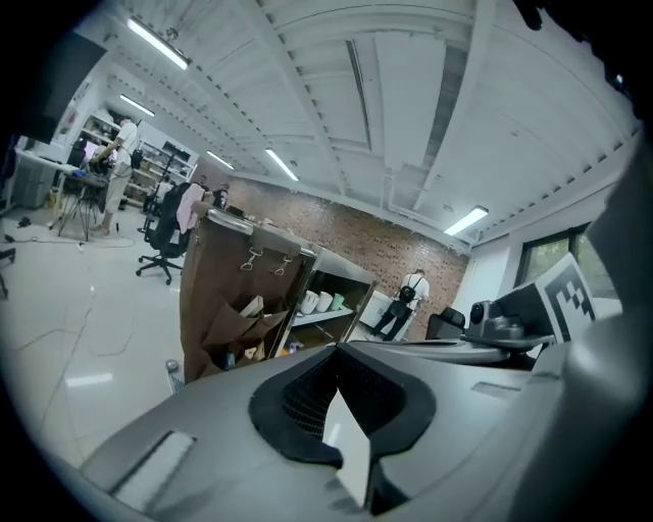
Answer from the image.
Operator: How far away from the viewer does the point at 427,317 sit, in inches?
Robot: approximately 114.8 inches
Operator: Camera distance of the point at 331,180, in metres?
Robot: approximately 3.599 metres
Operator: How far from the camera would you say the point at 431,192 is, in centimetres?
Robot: approximately 226.3 centimetres
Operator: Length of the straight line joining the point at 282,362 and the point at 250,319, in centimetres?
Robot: approximately 30.1 centimetres
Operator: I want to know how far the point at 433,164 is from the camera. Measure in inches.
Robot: approximately 62.0 inches
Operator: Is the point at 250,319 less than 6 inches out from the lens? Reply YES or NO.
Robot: NO
